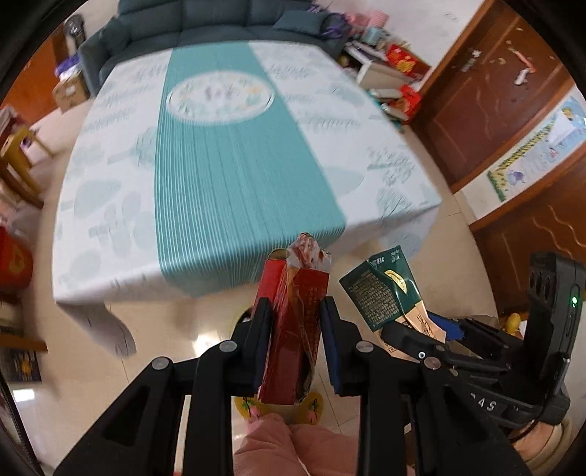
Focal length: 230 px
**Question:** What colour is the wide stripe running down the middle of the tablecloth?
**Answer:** The stripe is teal green.

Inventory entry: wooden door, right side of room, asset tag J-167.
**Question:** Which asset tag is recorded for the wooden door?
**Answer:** The wooden door's asset tag is J-167.

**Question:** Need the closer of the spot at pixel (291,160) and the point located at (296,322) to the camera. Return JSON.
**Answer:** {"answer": "point located at (296,322)"}

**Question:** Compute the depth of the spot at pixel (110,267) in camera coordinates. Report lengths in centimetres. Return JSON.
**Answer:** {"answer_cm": 19.2}

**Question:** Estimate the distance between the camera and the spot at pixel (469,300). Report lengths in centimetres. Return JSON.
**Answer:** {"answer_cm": 115.3}

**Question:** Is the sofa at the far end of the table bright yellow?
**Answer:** No, the sofa is a dark blue-grey.

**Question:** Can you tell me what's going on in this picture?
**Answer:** A wide-angle view looks down on a room where a black gripper holds a crumpled red packet near a cloth-covered table, with a sofa behind it and a wooden door to the right.

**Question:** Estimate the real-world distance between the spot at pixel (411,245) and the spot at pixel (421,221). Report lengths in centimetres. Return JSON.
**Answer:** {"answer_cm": 7.9}

